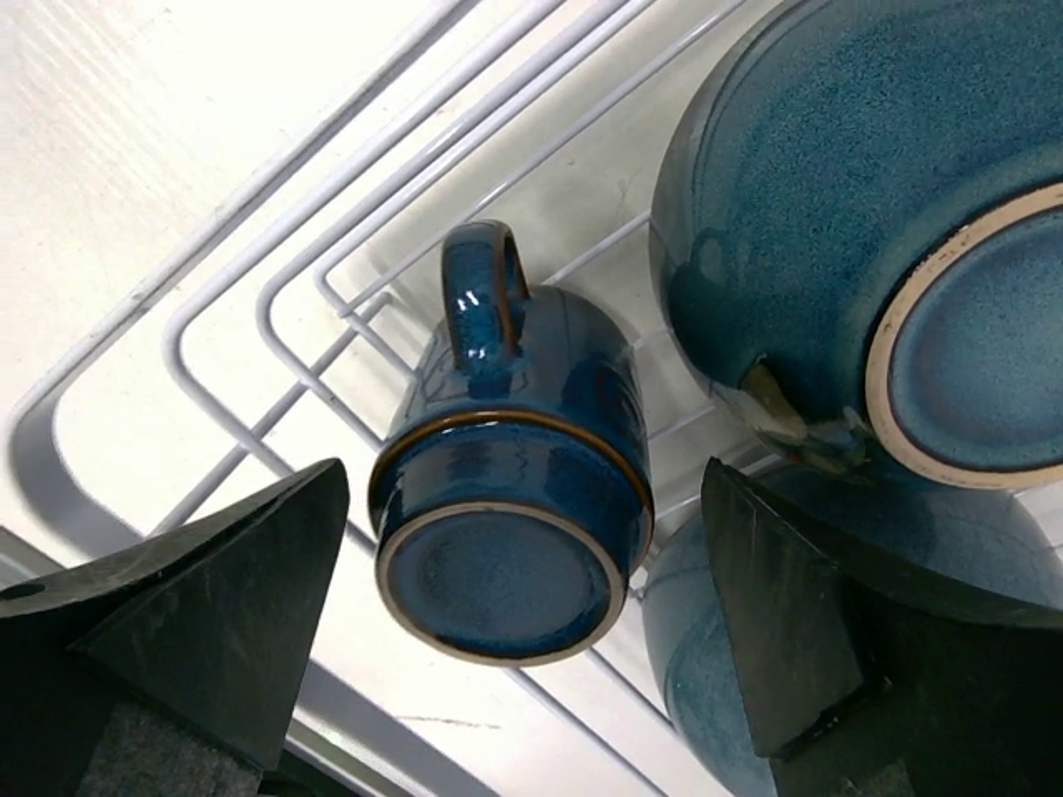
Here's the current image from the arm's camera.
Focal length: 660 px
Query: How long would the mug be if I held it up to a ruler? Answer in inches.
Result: 3.8 inches
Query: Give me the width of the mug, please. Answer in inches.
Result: 2.3 inches
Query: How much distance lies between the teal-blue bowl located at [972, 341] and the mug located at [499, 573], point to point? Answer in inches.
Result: 3.7 inches
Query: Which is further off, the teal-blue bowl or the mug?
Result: The mug
